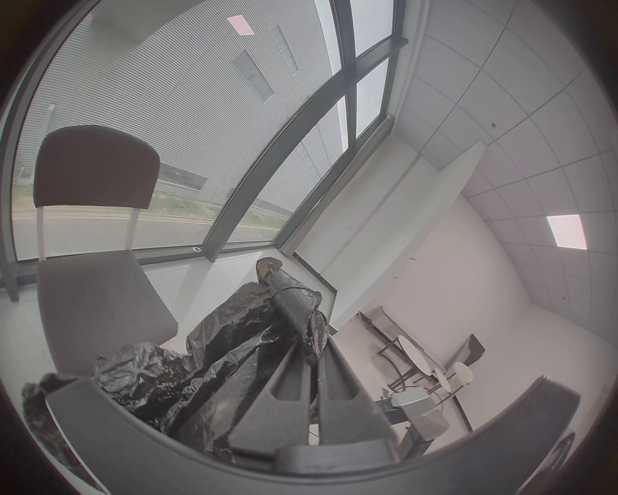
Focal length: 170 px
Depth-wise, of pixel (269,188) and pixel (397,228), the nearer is pixel (269,188).
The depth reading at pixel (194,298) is ninety-six centimetres.
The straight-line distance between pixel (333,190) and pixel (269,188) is one hundred twenty-five centimetres.
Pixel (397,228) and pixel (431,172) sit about one hundred twenty-seven centimetres from each other.
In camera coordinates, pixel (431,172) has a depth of two hundred thirty-eight centimetres.
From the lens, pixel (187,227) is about one hundred eight centimetres away.
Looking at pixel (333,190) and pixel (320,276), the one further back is pixel (320,276).
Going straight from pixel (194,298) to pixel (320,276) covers two hundred twenty-four centimetres.
